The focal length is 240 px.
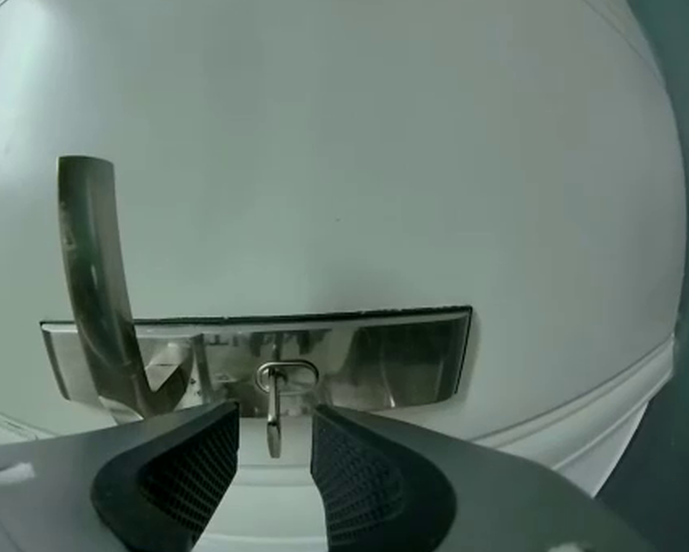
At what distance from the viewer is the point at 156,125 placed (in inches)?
3.86

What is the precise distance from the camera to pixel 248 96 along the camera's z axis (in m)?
0.110

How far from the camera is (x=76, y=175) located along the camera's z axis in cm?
5.4

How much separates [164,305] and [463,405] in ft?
0.733

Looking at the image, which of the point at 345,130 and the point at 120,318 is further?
the point at 345,130

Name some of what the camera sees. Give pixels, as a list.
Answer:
- key [274,415]

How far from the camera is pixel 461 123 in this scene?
143mm

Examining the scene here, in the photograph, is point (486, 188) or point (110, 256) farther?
point (486, 188)

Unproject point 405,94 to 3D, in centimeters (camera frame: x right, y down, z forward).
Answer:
(4.0, -10.6, 13.1)

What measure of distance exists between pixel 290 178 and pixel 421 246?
0.083 m

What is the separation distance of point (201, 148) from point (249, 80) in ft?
0.156

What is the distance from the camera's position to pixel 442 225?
149 millimetres

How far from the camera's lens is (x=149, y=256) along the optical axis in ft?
0.347

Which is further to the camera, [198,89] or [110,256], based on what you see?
[198,89]

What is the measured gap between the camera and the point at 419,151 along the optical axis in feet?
0.455

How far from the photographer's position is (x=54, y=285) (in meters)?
0.087

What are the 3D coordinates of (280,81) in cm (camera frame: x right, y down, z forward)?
(-2.9, -10.8, 11.3)

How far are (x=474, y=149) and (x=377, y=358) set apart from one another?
0.145m
